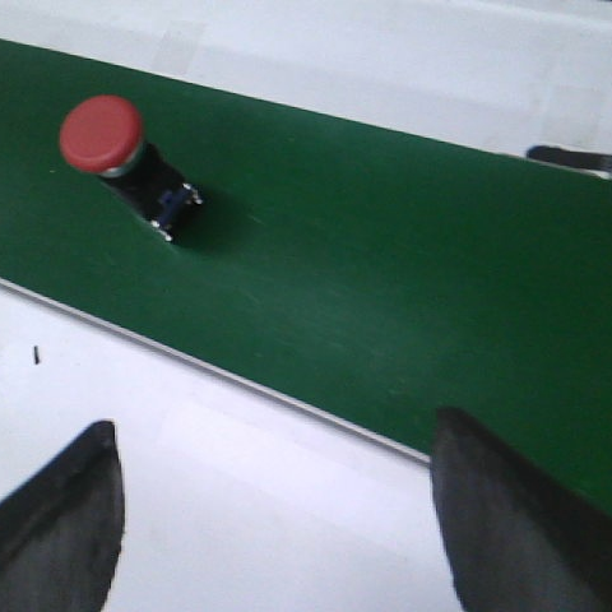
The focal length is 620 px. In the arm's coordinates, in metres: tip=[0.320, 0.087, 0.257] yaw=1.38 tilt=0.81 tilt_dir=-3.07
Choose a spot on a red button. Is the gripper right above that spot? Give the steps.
Red button: pixel (102, 130)
Going straight down, the gripper lands at: (403, 526)
Offset right in the picture ~ -0.088 m
Offset up in the picture ~ 0.145 m
Picture right, in the arm's axes = (cos(yaw), sin(yaw)) = (cos(1.38), sin(1.38)) = (0.190, 0.982)
Picture up, in the arm's axes = (-sin(yaw), cos(yaw)) = (-0.982, 0.190)
Move = offset right * picture right + offset up * picture up = -0.088 * (0.190, 0.982) + 0.145 * (-0.982, 0.190) = (-0.159, -0.059) m
Target = tip + move = (0.320, 0.087) + (-0.159, -0.059) = (0.161, 0.028) m
Length of the move = sqrt((-0.159)**2 + (-0.059)**2) = 0.170 m
Lined up (within 0.02 m)? 0.170 >= 0.02, so no
